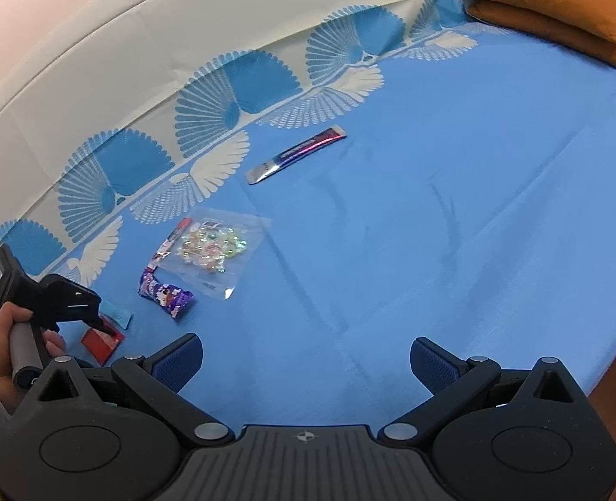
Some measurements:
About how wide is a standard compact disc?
A standard compact disc is about 12 centimetres across.

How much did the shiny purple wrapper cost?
Can't tell from the photo.

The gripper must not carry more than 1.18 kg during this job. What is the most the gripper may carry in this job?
It may carry at most 1.18 kg.

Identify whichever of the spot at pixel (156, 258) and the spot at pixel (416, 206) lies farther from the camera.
the spot at pixel (156, 258)

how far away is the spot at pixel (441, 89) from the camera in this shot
451 millimeters

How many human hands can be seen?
One human hand can be seen.

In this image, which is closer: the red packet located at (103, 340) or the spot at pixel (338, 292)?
the spot at pixel (338, 292)

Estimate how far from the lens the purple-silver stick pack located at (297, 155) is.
462 millimeters

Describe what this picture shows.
Several small packets and a clear bag lie on a blue sheet with a fan-patterned border, with a black gripper at the bottom and someone holding a dark tool at the left.

